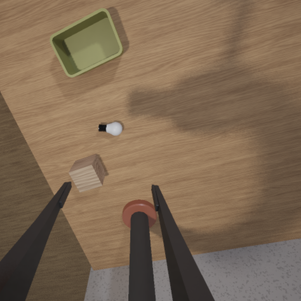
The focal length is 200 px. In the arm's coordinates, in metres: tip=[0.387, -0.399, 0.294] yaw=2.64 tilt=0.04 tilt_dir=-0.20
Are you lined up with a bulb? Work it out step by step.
Bulb: at (111, 128)
Spot straight below the gripper: (123, 117)
Gap right in the picture ≈ -0.024 m
Gap up in the picture ≈ -0.018 m
Picture right, in the arm's axes = (cos(yaw), sin(yaw)) = (cos(2.64), sin(2.64)) = (-0.877, 0.481)
Picture up, in the arm's axes = (-sin(yaw), cos(yaw)) = (-0.481, -0.877)
Move = gap right · picture right + gap up · picture up = -0.024 · (-0.877, 0.481) + (-0.018) · (-0.481, -0.877) = (0.030, 0.004) m
Target = tip + move = (0.387, -0.399) + (0.030, 0.004) = (0.417, -0.395) m
Distance to move = √(0.030² + 0.004²) = 0.030 m
Lined up (within 0.02 m)? 0.030 ≥ 0.02, so no
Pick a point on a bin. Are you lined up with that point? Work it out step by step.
Bin: at (87, 43)
Spot straight below the gripper: (123, 117)
Gap right in the picture ≈ -0.073 m
Gap up in the picture ≈ 0.137 m
Picture right, in the arm's axes = (cos(yaw), sin(yaw)) = (cos(2.64), sin(2.64)) = (-0.877, 0.481)
Picture up, in the arm's axes = (-sin(yaw), cos(yaw)) = (-0.481, -0.877)
Move = gap right · picture right + gap up · picture up = -0.073 · (-0.877, 0.481) + 0.137 · (-0.481, -0.877) = (-0.002, -0.155) m
Target = tip + move = (0.387, -0.399) + (-0.002, -0.155) = (0.385, -0.554) m
Distance to move = √((-0.002)² + (-0.155)²) = 0.155 m
Lined up (within 0.02 m)? 0.155 ≥ 0.02, so no
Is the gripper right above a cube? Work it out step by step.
Cube: at (87, 173)
Spot straight below the gripper: (123, 117)
Gap right in the picture ≈ -0.071 m
Gap up in the picture ≈ -0.111 m
Picture right, in the arm's axes = (cos(yaw), sin(yaw)) = (cos(2.64), sin(2.64)) = (-0.877, 0.481)
Picture up, in the arm's axes = (-sin(yaw), cos(yaw)) = (-0.481, -0.877)
Move = gap right · picture right + gap up · picture up = -0.071 · (-0.877, 0.481) + (-0.111) · (-0.481, -0.877) = (0.116, 0.063) m
Target = tip + move = (0.387, -0.399) + (0.116, 0.063) = (0.503, -0.336) m
Distance to move = √(0.116² + 0.063²) = 0.132 m
Lined up (within 0.02 m)? 0.132 ≥ 0.02, so no
